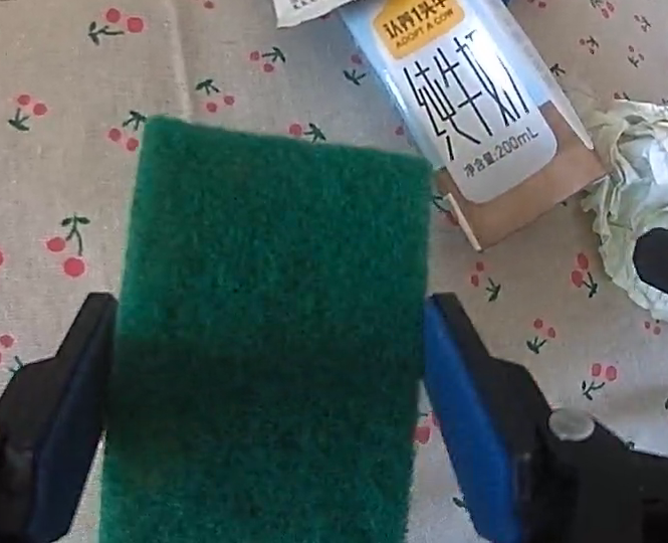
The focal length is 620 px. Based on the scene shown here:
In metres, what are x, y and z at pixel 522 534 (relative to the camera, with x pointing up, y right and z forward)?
(-0.034, 0.024, 0.071)

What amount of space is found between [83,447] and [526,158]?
0.482 ft

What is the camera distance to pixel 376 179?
12.0 cm

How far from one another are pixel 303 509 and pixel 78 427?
4.5 cm

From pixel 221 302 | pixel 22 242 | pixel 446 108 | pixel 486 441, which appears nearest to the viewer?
pixel 486 441

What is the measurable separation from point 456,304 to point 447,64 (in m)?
0.097

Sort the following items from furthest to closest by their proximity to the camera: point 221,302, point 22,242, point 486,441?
point 22,242
point 221,302
point 486,441

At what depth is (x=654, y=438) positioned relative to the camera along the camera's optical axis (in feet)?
0.720

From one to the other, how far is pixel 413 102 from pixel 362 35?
0.027 m

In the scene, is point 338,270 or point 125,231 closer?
point 338,270

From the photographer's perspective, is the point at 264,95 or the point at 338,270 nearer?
the point at 338,270

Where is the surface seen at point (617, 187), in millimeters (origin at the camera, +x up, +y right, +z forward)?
(27, 106, 212)

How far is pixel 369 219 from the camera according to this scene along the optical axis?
11.9 centimetres

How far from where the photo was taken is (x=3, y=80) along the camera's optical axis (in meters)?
0.165

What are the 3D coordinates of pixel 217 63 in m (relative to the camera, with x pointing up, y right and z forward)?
(0.068, -0.038, 0.193)

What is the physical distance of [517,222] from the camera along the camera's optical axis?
18.4 cm

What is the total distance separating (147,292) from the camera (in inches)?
4.09

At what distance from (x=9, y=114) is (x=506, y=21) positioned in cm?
15.7

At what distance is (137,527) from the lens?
100mm

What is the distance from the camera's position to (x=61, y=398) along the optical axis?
0.082 m

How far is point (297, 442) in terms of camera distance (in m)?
0.110

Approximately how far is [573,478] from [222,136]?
0.083m
